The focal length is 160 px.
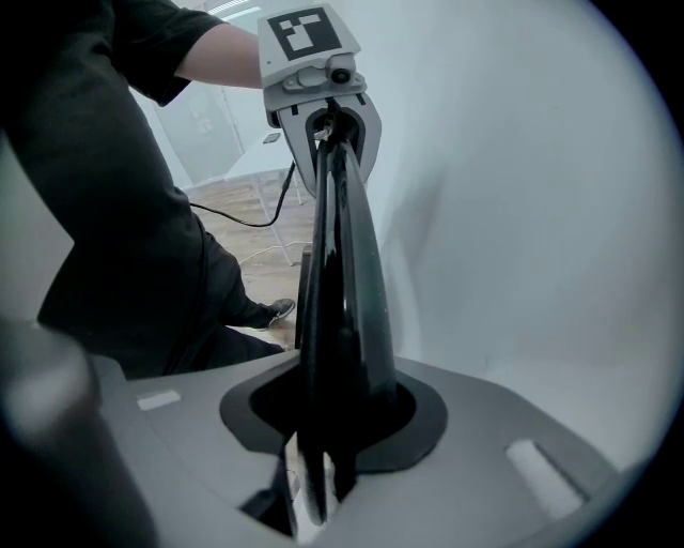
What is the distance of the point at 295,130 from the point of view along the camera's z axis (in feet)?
0.403

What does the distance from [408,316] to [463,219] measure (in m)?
0.217

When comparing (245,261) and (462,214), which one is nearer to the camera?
(462,214)

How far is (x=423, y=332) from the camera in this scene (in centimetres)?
24.6

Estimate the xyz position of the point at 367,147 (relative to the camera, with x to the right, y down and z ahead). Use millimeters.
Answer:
(28, -124, 138)

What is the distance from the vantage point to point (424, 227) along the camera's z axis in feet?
0.790

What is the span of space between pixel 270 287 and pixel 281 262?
216 mm

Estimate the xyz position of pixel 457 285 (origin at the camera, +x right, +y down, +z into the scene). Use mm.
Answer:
(142, 17, 169)

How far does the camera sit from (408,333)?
0.306 m

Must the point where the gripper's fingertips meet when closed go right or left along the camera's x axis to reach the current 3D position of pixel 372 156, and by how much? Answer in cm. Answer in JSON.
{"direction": "right", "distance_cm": 4.0}

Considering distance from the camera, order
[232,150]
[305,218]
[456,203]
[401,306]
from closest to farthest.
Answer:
[456,203] → [401,306] → [305,218] → [232,150]

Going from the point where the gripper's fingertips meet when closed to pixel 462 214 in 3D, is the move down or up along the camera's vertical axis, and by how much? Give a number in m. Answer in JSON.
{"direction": "up", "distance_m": 0.118}

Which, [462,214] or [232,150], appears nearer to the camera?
[462,214]

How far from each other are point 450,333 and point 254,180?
817 mm

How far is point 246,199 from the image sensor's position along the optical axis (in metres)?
1.701

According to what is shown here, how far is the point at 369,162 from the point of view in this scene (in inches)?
5.69

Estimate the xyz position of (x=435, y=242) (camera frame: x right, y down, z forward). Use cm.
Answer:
(14.1, -4.2, 21.5)

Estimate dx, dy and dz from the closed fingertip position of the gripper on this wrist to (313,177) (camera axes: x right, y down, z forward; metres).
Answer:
(-0.019, -0.146, 0.039)

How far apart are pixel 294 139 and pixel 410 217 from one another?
24.1cm

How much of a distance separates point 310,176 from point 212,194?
2.680 metres

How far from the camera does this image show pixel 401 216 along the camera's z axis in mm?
334

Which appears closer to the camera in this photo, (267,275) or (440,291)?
(440,291)

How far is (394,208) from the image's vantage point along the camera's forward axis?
364 mm

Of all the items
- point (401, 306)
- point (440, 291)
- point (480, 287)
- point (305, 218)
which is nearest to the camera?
point (480, 287)

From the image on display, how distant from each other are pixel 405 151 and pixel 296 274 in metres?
1.060

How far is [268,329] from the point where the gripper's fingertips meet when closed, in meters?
1.072

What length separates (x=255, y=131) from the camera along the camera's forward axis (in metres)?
1.537
